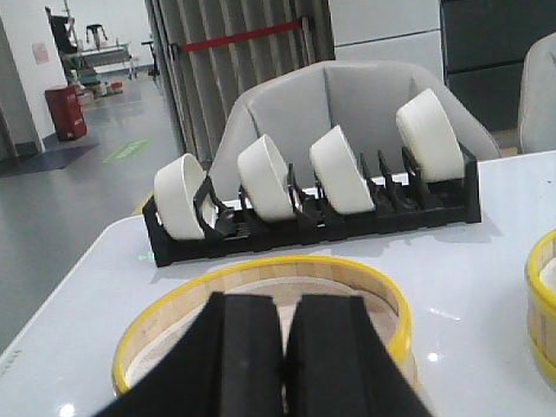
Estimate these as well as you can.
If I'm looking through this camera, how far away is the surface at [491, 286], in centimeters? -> 55.2
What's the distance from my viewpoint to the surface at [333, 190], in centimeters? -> 68.9
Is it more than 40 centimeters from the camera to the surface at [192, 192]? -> Yes.
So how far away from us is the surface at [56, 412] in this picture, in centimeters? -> 48.6
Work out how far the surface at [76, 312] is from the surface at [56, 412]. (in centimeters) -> 18.0
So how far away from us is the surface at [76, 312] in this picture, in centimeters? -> 65.2
